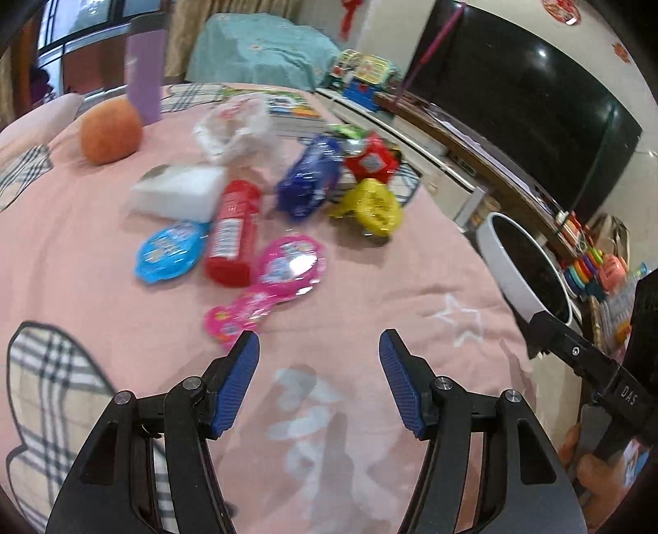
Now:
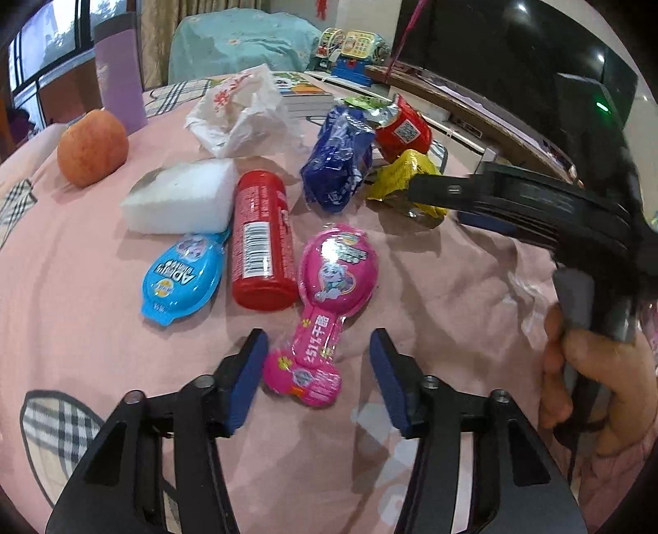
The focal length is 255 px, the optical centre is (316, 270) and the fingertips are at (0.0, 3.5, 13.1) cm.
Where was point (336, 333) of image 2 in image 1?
[267, 306]
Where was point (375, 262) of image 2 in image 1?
[319, 264]
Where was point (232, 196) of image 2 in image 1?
[220, 197]
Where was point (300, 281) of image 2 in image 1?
[254, 267]
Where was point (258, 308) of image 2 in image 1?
[223, 282]
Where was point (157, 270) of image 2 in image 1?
[151, 242]
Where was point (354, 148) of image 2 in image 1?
[321, 173]
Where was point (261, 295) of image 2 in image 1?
[224, 272]
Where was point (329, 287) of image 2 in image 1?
[274, 274]
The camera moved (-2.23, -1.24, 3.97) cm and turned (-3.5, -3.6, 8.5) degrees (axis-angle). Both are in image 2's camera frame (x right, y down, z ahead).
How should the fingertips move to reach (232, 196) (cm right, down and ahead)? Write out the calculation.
In image 1: (220, 197)
Lens distortion: small
Corrected for the turn = (220, 197) rotated by (3.5, 3.6, -8.5) degrees = (226, 196)
Parallax in x = 226 - 232 = -6 px, too small to triangulate
Depth ≈ 15.0 cm
Right of the camera ≈ -5.3 cm
Down from the camera ≈ -4.6 cm
From the fingertips = (right, down, depth) - fingertips = (-5.3, -4.6, 15.0) - (0.0, 3.5, 13.1) = (-5.3, -8.1, 1.9) cm
Between the fingers? no
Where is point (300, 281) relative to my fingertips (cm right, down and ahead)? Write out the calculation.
In image 1: (254, 267)
Lens distortion: small
Corrected for the turn = (254, 267) rotated by (3.5, 3.6, -8.5) degrees = (270, 260)
Parallax in x = 270 - 300 = -30 px
Pixels from centre = 270 - 316 = -46 px
Depth = (focal length * move right - pixels from centre * move ahead) / parallax = (255 * (-2.23) - (-46) * 3.97) / (-30) = (-568.65 - (-182.62)) / (-30) = -386.03 / (-30) = 12.9 cm
Right of the camera = (x - centre x) * depth / focal length = (300 - 316) * 12.9 / 255 = -0.8 cm
Down from the camera = (y - centre y) * depth / focal length = (281 - 270) * 12.9 / 255 = 0.6 cm
From the fingertips = (right, down, depth) - fingertips = (-0.8, 0.6, 12.9) - (0.0, 3.5, 13.1) = (-0.8, -2.9, -0.2) cm
Between the fingers? no
